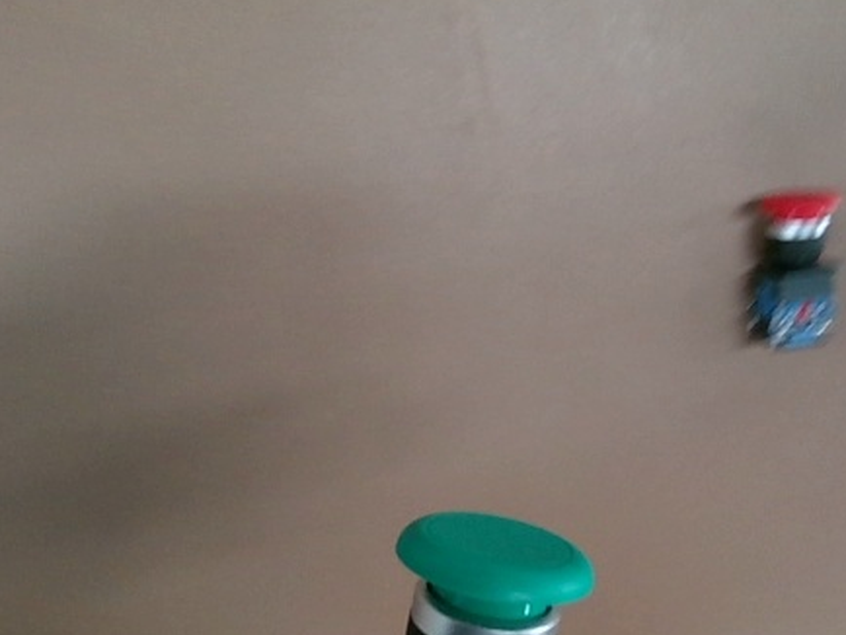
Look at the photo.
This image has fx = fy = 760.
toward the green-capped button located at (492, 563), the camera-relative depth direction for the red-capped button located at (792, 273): closer
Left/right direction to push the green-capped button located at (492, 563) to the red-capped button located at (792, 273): right.
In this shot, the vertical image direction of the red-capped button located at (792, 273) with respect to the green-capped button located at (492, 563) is up.
